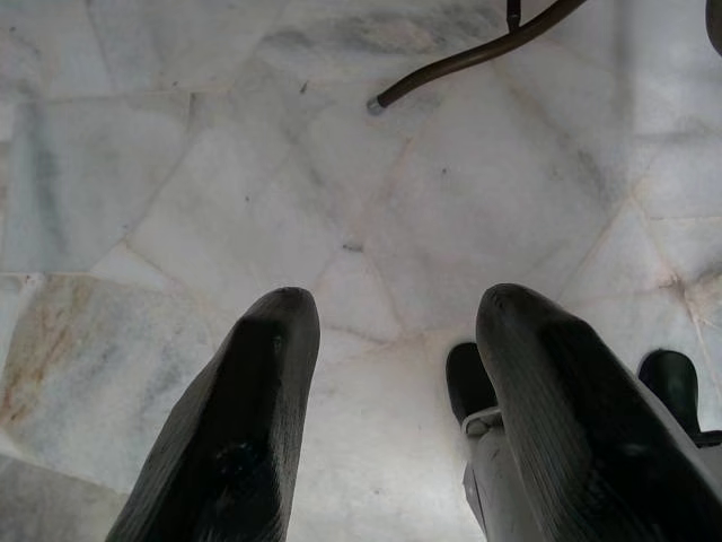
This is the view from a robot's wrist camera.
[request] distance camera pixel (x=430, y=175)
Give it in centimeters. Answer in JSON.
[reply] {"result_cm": 71.5}
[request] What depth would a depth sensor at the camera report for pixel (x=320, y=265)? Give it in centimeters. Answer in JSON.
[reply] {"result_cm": 72.1}
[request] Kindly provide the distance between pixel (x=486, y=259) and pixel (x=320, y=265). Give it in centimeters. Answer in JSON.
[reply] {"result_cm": 25.3}
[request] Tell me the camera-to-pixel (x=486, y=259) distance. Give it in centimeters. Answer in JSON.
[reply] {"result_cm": 68.7}
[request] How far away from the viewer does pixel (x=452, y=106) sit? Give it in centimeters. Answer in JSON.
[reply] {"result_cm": 72.4}
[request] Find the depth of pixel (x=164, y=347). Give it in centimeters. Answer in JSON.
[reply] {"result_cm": 74.7}
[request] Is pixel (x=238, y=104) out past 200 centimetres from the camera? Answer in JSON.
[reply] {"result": false}
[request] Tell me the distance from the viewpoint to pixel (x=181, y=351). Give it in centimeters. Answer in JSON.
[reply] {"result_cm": 74.1}
